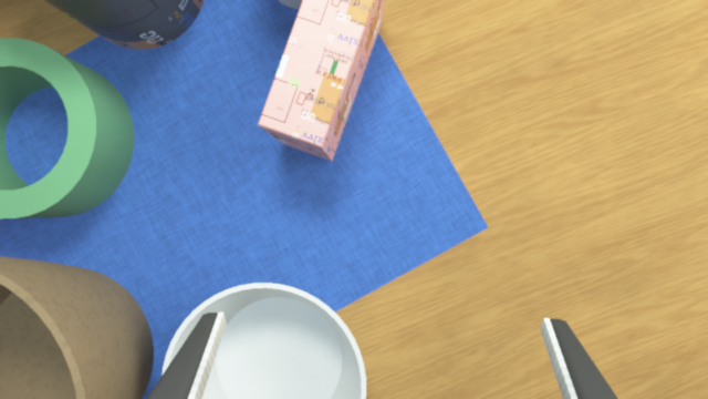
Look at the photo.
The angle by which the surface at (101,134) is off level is 89°.
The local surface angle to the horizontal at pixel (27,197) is 0°.
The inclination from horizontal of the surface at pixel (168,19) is 89°.
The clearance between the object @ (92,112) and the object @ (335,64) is 0.10 m.
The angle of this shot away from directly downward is 2°.
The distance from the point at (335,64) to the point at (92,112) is 0.15 m.
